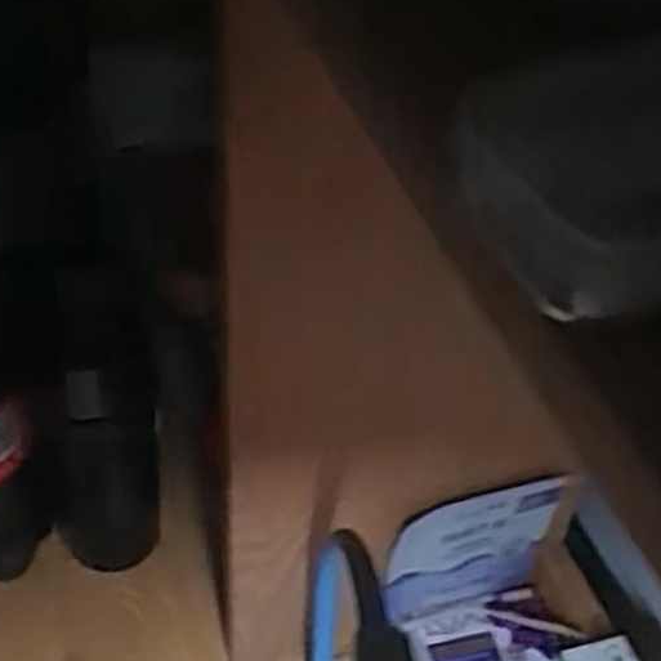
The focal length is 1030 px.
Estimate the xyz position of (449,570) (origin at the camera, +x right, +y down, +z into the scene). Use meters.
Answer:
(0.076, 0.154, 0.676)

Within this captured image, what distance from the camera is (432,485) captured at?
594 millimetres

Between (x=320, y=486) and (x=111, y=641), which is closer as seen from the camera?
(x=320, y=486)

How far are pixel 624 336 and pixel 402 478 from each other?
41.4 centimetres

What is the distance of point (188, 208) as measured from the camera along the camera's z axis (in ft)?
2.588

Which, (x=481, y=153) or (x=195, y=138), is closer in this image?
(x=481, y=153)

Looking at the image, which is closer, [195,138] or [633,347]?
[633,347]

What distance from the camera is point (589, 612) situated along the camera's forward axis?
0.722 meters

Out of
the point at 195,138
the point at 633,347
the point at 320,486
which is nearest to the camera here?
the point at 633,347

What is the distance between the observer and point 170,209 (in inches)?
31.23

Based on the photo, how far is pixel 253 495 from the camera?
565 millimetres

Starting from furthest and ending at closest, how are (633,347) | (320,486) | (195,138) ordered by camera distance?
1. (195,138)
2. (320,486)
3. (633,347)

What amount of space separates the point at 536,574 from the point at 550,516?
0.249 feet

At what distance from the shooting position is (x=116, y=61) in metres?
0.595

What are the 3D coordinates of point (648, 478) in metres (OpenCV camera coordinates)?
(0.053, 0.024, 0.174)

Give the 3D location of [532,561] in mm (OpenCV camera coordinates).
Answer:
(137, 156, 711)

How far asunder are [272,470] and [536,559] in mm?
256

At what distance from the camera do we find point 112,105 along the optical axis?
659 millimetres

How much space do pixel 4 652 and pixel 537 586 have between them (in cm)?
37.2

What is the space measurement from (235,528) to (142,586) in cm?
20.0

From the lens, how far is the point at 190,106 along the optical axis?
0.646 meters

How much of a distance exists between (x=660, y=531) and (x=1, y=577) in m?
0.645

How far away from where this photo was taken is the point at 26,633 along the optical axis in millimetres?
719
